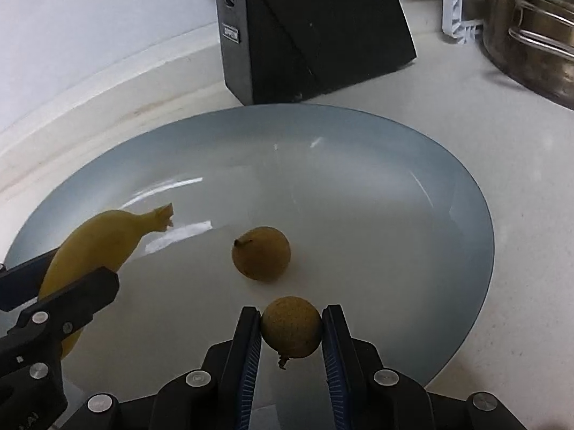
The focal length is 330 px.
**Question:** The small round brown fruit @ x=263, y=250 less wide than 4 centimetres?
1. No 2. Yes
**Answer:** 2.

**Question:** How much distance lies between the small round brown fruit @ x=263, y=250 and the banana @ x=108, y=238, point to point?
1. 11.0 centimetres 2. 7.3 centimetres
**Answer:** 2.

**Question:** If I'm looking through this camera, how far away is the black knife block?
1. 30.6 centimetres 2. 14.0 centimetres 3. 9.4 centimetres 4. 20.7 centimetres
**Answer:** 4.

